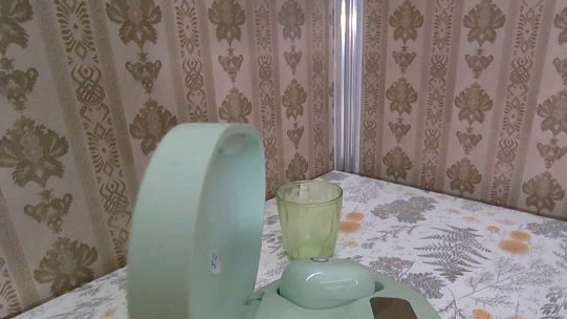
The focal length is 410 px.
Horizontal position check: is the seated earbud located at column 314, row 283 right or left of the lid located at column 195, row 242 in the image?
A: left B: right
B
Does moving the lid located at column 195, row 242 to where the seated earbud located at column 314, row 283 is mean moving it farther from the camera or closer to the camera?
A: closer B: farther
B
